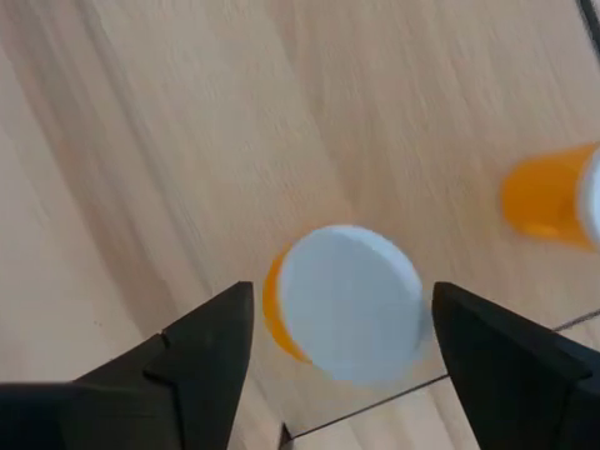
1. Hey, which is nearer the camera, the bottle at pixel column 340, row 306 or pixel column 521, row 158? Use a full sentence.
Depth-wise, of the bottle at pixel column 340, row 306 and pixel column 521, row 158, the nearer is the bottle at pixel column 340, row 306.
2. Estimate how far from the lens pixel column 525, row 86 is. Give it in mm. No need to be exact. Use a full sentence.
Pixel column 525, row 86 has a depth from the camera of 179 mm.
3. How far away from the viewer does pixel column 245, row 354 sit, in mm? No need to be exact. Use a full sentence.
Looking through the camera, pixel column 245, row 354 is about 95 mm away.
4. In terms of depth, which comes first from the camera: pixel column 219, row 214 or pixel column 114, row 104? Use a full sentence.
Comparing pixel column 219, row 214 and pixel column 114, row 104, the smaller distance from the camera belongs to pixel column 219, row 214.
